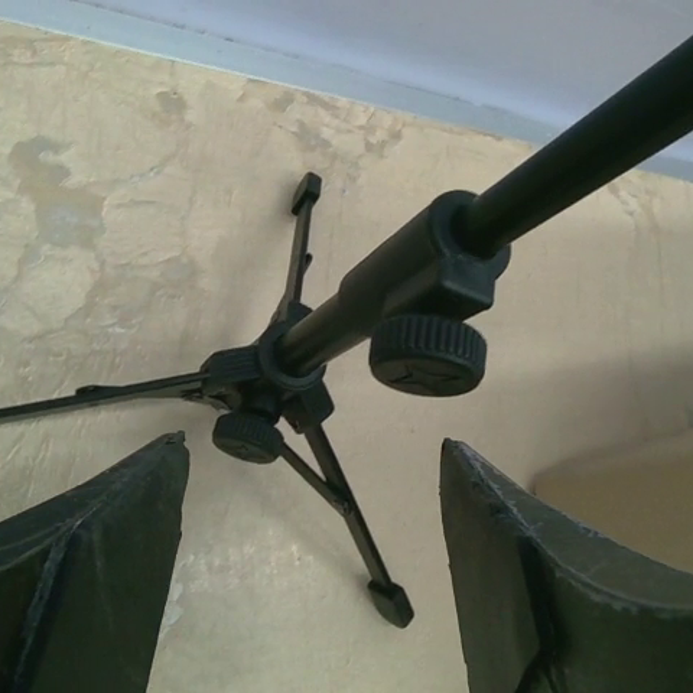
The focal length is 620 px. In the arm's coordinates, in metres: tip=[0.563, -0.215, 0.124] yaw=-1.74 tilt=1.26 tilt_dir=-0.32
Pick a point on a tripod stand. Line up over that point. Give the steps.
Tripod stand: at (404, 289)
Going straight down, the gripper lands at: (202, 506)
Gap right in the picture: about -0.001 m
Gap up in the picture: about 0.023 m
Picture right, in the arm's axes = (cos(yaw), sin(yaw)) = (cos(-1.74), sin(-1.74)) = (-0.168, -0.986)
Picture up, in the arm's axes = (-sin(yaw), cos(yaw)) = (0.986, -0.168)
Move = gap right * picture right + gap up * picture up = -0.001 * (-0.168, -0.986) + 0.023 * (0.986, -0.168) = (0.023, -0.003) m
New position = tip + move = (0.563, -0.215) + (0.023, -0.003) = (0.586, -0.218) m
Distance to move = sqrt(0.023^2 + (-0.003)^2) = 0.023 m
Lined up to begin with (within 0.02 m)? 0.023 >= 0.02, so no
